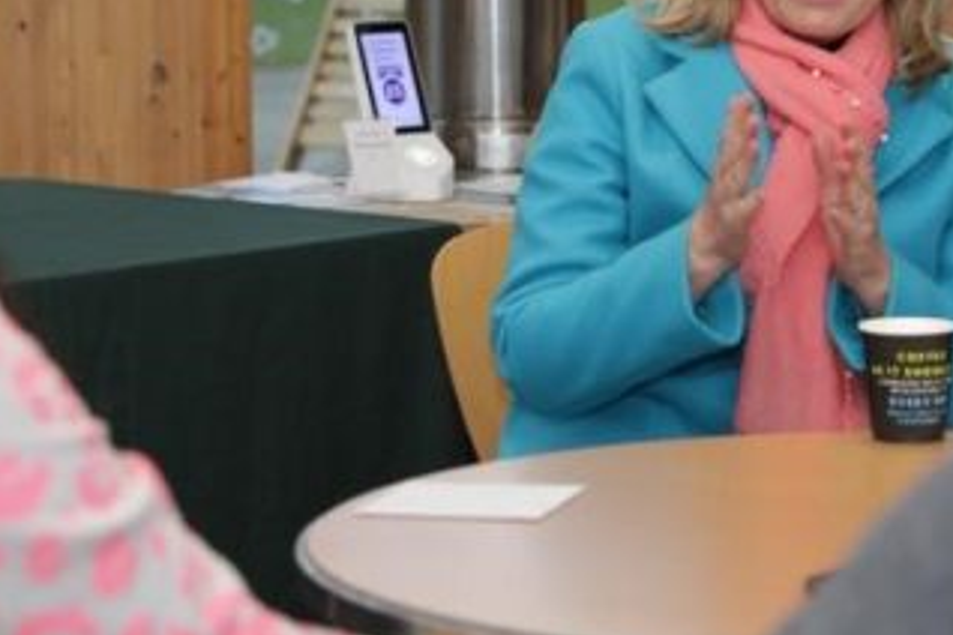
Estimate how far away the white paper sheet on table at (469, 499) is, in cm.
268.8
